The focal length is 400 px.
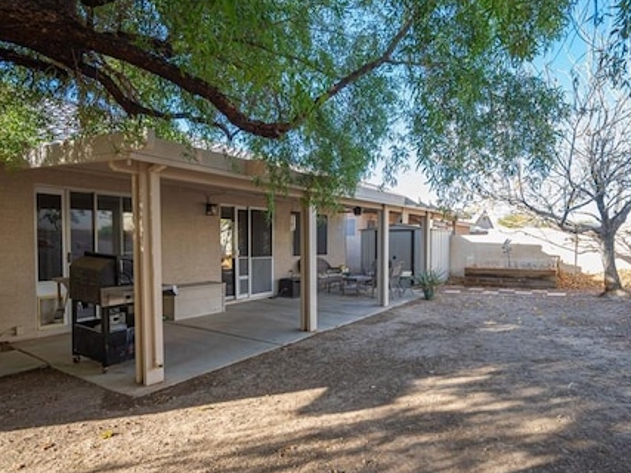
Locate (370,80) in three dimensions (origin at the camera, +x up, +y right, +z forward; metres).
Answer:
(1.87, 0.69, 4.83)

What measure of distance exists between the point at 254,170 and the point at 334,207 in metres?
1.21

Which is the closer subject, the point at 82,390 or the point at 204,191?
the point at 82,390

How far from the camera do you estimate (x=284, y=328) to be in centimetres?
704

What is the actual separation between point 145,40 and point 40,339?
5178 mm

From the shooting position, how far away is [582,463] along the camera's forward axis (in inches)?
101

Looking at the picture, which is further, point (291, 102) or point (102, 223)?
point (102, 223)

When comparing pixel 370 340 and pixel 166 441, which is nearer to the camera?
pixel 166 441

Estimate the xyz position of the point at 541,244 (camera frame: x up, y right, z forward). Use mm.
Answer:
(-286, 7948, 13042)

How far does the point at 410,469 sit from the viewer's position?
2.70 m

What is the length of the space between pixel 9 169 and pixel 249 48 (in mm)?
4351

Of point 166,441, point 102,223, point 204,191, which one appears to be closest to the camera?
point 166,441

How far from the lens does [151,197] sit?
4.55m

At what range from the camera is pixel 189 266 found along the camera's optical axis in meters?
8.56

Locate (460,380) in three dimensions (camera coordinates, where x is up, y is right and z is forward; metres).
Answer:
(-1.65, 1.67, 4.34)

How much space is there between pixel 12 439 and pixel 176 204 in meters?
5.32

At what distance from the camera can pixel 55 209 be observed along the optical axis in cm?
689

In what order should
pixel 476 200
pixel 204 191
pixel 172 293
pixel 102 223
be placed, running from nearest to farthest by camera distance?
pixel 172 293, pixel 102 223, pixel 204 191, pixel 476 200

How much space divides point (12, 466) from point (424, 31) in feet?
16.2

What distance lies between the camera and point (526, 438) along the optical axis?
299cm

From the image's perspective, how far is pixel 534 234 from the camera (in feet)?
43.4

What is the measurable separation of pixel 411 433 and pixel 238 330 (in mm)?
4318

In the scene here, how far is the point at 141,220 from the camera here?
15.0 ft
